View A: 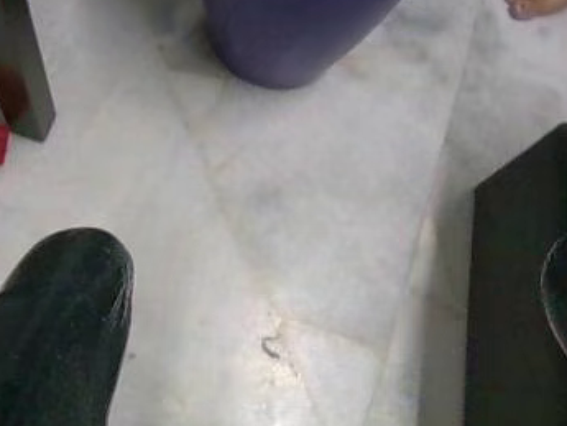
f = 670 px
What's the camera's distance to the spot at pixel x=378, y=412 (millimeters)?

748mm

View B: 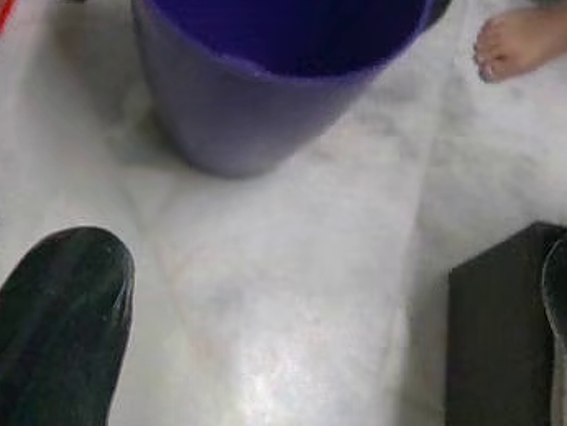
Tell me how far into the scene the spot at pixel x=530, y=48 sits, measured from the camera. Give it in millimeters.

964mm

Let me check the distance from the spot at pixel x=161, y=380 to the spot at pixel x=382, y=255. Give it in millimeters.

305mm

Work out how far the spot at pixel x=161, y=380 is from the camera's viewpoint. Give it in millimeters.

713mm

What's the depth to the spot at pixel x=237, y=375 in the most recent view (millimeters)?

733mm

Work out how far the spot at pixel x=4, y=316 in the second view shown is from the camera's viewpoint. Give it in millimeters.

73mm

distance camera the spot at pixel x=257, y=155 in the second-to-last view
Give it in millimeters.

820mm

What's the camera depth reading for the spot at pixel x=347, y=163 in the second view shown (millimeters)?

864mm

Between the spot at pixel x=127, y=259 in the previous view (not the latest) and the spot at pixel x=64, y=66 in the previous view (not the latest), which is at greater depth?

the spot at pixel x=64, y=66 in the previous view (not the latest)

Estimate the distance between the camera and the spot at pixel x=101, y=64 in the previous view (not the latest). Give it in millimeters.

814mm

